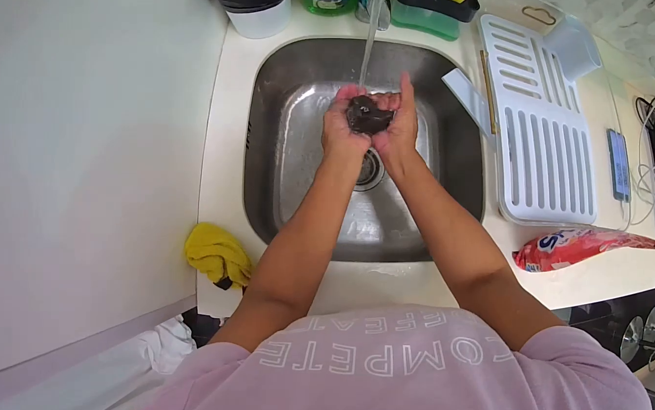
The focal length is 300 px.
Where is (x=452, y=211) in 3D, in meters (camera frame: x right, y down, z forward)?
(0.154, 0.006, 0.346)

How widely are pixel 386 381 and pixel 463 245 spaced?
0.690 feet

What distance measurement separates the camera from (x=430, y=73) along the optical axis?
0.529 metres

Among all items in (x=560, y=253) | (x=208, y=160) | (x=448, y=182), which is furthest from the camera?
(x=448, y=182)

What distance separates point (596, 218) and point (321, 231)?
1.644ft

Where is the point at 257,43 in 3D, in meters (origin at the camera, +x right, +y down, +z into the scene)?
(-0.120, -0.279, 0.453)

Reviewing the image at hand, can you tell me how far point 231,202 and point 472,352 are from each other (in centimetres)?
36.6

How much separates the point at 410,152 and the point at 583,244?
267mm

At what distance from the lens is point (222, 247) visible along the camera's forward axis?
374 millimetres

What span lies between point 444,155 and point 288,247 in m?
0.416

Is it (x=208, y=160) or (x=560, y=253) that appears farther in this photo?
(x=208, y=160)

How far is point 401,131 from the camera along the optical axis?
401 mm

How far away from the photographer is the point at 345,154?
393 mm

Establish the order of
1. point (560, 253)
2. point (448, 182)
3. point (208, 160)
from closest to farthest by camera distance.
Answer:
point (560, 253) < point (208, 160) < point (448, 182)

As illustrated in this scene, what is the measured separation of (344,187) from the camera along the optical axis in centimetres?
38.5

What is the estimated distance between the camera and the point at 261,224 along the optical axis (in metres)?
0.598

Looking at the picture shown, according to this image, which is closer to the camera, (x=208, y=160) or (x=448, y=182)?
(x=208, y=160)

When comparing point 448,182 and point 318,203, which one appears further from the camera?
point 448,182

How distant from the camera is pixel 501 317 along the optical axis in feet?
0.747

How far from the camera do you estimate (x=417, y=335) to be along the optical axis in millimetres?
211

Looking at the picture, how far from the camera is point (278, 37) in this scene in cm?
45.5

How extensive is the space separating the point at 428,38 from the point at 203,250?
1.721ft

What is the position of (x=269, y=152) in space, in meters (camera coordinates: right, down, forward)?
(-0.123, -0.113, 0.621)
